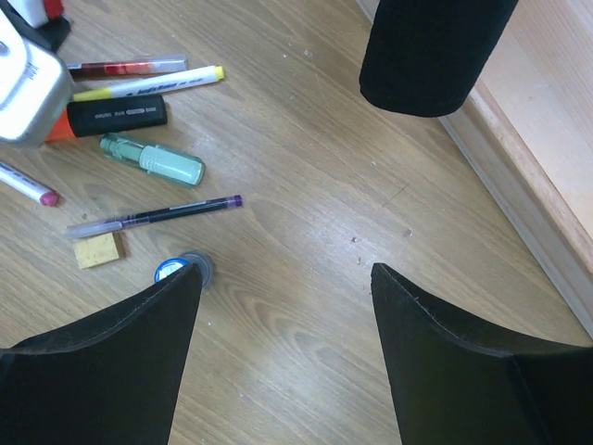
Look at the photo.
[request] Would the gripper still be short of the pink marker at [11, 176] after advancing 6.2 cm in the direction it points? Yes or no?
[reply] Yes.
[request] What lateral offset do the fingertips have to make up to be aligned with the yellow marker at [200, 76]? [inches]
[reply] The left-right offset of the yellow marker at [200, 76] with respect to the end effector is 2.9 in left.
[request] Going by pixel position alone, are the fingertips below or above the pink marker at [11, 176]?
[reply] The fingertips appear below the pink marker at [11, 176] in the photo.
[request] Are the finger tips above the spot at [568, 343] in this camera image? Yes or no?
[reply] Yes.
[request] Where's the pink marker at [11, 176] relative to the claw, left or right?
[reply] In this image, the pink marker at [11, 176] sits on the gripper's left.
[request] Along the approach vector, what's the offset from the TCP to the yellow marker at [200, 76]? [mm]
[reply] Counting only the direction the gripper points, the yellow marker at [200, 76] is ahead of the jaw tips by 209 mm.
